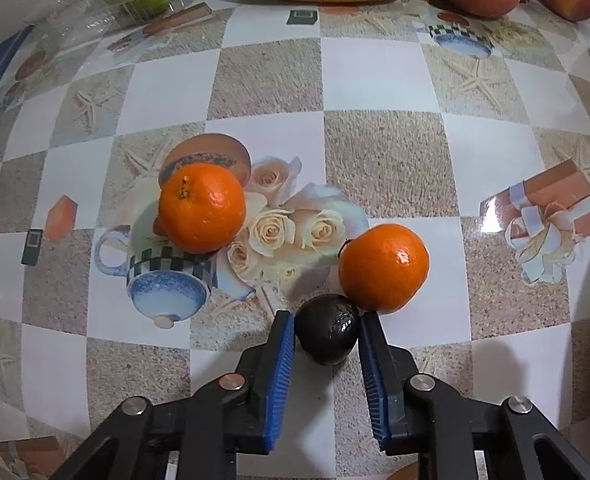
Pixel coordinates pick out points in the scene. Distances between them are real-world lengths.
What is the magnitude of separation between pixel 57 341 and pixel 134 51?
0.690 feet

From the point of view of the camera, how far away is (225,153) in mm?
167

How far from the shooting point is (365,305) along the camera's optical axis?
0.125m

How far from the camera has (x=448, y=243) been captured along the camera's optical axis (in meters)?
0.144

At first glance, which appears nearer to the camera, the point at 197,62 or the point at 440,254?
the point at 440,254

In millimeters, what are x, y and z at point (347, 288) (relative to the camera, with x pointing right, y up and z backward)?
(21, -19, -125)

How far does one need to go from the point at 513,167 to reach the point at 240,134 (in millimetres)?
154

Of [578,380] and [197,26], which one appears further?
[197,26]

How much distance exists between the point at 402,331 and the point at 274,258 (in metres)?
0.067

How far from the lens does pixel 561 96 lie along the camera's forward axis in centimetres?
16.0

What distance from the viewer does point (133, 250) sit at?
15.9cm

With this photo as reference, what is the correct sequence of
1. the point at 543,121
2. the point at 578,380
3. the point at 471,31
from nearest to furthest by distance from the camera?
the point at 578,380, the point at 543,121, the point at 471,31

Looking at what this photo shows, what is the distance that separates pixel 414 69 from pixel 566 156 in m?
0.115

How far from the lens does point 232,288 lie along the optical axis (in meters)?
0.149

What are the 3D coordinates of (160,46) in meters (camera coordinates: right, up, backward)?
(-0.104, 0.142, -0.197)

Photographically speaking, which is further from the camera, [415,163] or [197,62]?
[197,62]

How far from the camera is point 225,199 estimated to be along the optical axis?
0.131 metres

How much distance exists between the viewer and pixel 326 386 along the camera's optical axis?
13.3cm

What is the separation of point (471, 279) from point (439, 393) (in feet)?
0.278

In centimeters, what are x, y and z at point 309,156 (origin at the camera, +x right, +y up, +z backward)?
(0.7, 4.2, -16.2)

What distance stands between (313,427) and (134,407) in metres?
0.088

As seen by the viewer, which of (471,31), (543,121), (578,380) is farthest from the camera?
(471,31)

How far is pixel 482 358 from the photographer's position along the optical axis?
129mm
